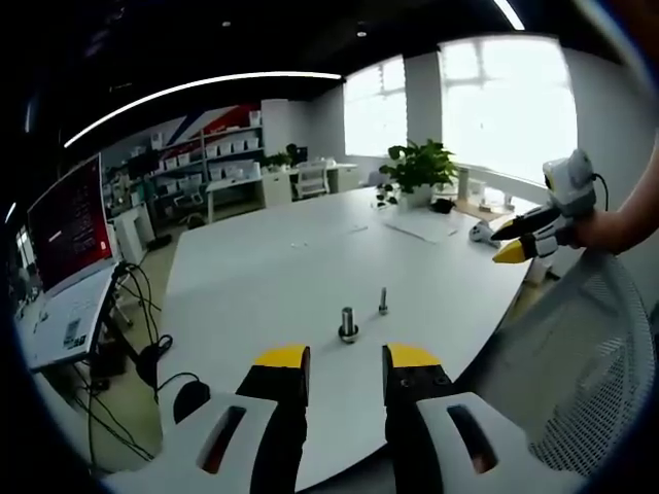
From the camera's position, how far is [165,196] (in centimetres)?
391.9

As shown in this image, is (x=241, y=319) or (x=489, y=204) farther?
(x=489, y=204)

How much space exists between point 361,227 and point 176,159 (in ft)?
18.636

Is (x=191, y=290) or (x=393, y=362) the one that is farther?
(x=191, y=290)

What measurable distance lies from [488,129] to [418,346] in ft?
8.904

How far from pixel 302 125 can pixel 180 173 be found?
11.875ft

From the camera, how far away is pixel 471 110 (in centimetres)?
192.9

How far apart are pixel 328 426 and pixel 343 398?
0.050 meters

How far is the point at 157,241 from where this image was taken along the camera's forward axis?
9.628 feet

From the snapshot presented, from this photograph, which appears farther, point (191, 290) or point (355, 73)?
point (355, 73)

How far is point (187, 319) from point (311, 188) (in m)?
3.184

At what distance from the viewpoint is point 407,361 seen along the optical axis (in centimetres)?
8.8

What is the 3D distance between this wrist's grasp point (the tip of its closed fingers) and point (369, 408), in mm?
209

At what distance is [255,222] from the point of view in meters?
0.983

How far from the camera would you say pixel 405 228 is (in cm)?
80.0

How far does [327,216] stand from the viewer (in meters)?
0.987

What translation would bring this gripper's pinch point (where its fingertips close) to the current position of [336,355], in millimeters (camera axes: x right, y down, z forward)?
(-4, 126, 207)

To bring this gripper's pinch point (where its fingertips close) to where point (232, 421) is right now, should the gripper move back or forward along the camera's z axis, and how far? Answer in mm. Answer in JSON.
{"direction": "back", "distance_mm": 79}

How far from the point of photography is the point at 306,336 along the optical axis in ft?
1.222

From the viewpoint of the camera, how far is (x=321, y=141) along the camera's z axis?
17.825 ft

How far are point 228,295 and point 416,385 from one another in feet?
1.709

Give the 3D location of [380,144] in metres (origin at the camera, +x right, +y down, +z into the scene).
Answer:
(0.759, -1.986, 3.728)

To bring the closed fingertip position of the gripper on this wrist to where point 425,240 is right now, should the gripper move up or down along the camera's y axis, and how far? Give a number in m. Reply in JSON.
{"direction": "up", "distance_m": 0.082}

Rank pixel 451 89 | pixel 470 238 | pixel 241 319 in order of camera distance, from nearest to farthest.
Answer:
pixel 241 319 → pixel 470 238 → pixel 451 89

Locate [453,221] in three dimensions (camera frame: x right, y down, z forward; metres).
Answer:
(0.506, -0.123, 0.872)

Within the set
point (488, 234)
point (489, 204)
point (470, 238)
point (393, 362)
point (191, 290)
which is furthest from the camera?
point (489, 204)

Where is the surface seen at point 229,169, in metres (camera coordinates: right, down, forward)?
(-2.846, -2.048, 4.759)
